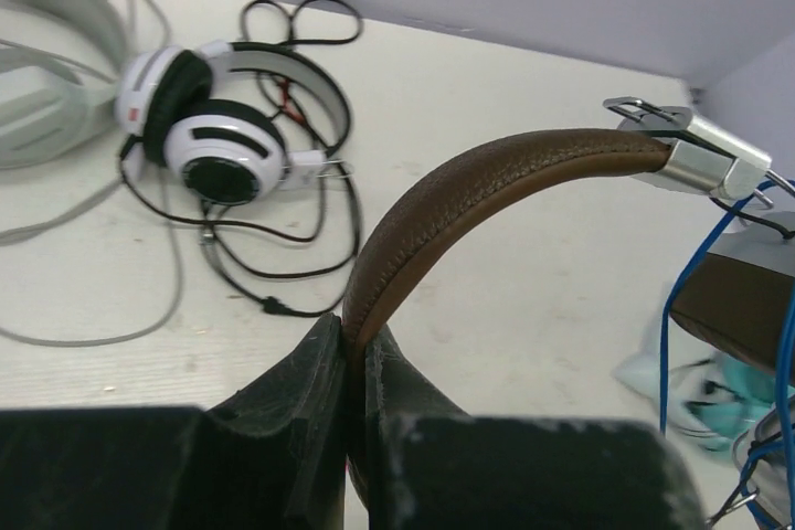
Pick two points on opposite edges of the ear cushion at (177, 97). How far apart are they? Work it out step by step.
Real span ≈ 8.9 cm
Edge pixels: (145, 150), (202, 59)
Span in the image = √((202 − 145)² + (150 − 59)²) = 107 px
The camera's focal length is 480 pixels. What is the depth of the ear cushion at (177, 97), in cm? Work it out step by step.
Depth = focal length × real span ÷ span in the image = 480 × 8.9 ÷ 107 = 39.9 cm
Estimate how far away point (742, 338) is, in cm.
14.8
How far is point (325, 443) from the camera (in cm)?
7.7
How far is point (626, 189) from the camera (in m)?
0.651
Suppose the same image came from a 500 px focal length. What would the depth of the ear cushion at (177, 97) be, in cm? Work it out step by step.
Depth = focal length × real span ÷ span in the image = 500 × 8.9 ÷ 107 = 41.6 cm
